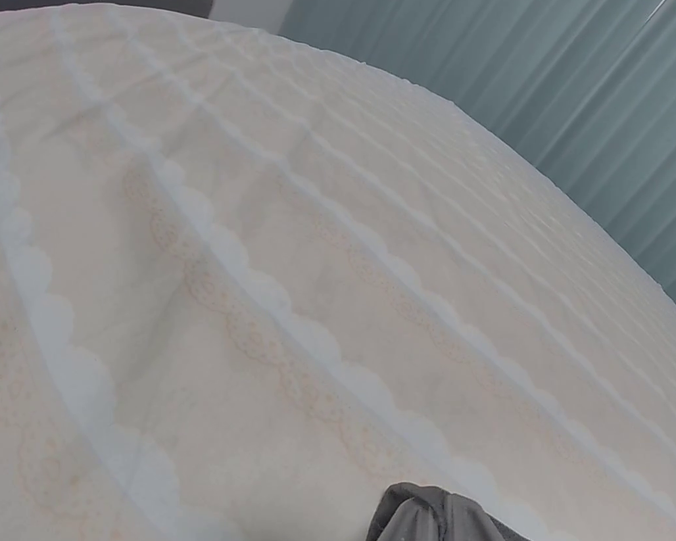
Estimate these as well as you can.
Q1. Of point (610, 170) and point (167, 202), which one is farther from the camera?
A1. Point (610, 170)

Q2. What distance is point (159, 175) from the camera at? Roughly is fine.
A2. Roughly 174 mm

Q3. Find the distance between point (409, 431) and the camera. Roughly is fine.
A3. Roughly 117 mm

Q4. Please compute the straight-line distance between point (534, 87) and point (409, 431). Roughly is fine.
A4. Roughly 1472 mm

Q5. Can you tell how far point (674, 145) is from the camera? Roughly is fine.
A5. Roughly 838 mm

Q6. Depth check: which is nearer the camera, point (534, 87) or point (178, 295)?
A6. Point (178, 295)

